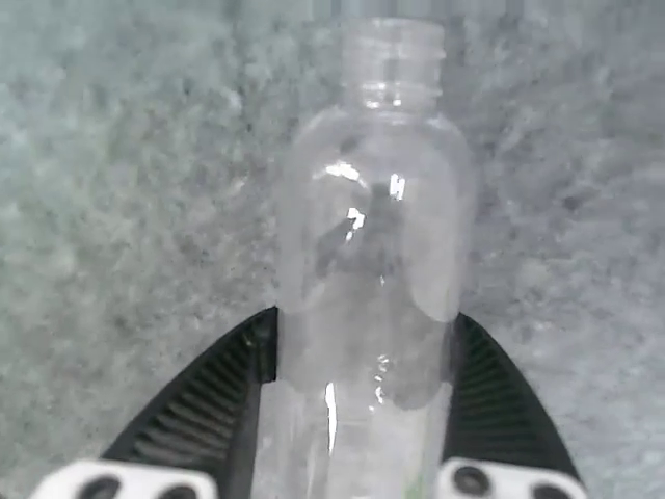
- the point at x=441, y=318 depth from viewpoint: 5 inches.
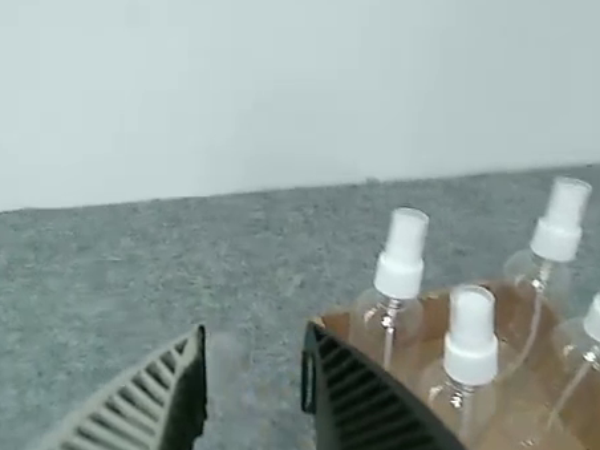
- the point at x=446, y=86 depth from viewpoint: 20 inches.
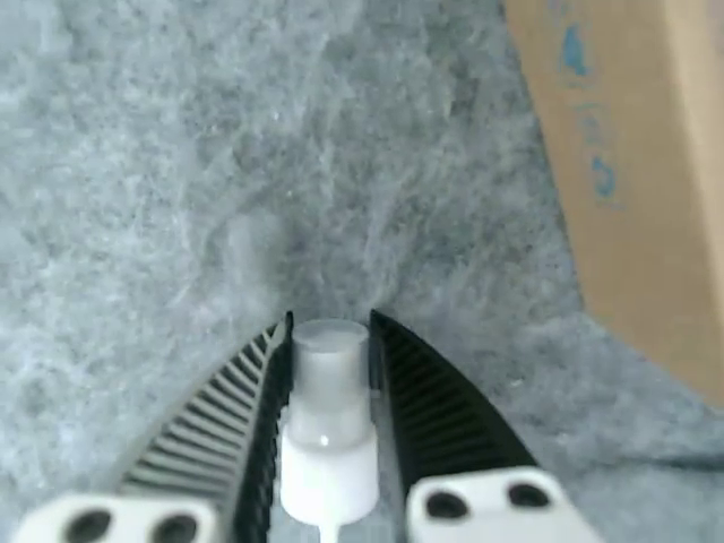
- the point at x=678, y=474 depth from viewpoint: 5 inches.
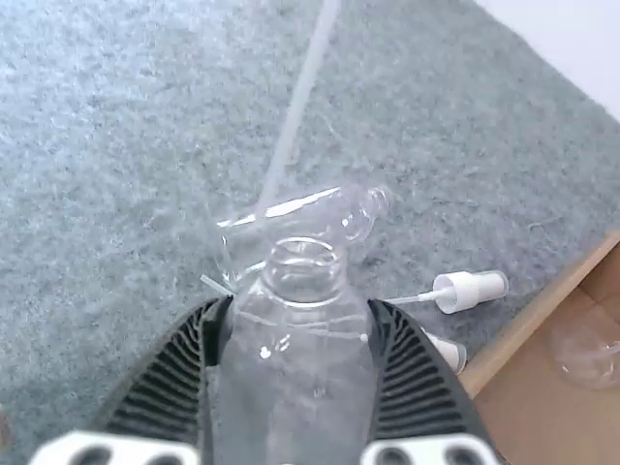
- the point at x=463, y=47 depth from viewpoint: 16 inches.
